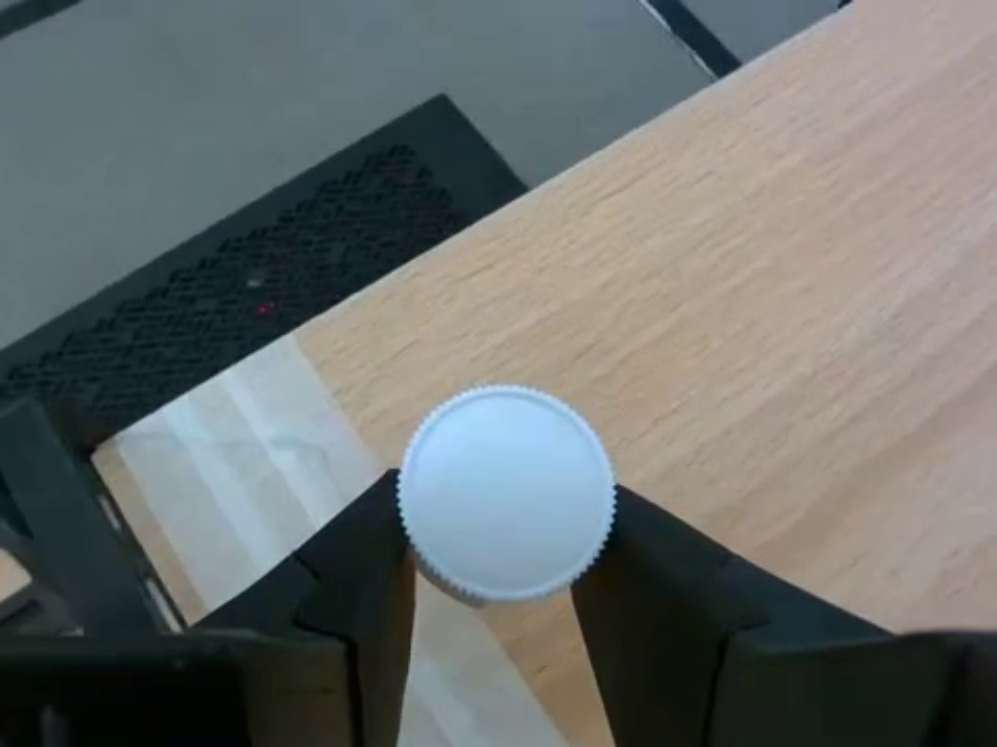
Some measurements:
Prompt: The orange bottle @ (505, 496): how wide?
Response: 26 mm

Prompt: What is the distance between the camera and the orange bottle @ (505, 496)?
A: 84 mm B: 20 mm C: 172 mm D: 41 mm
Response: A

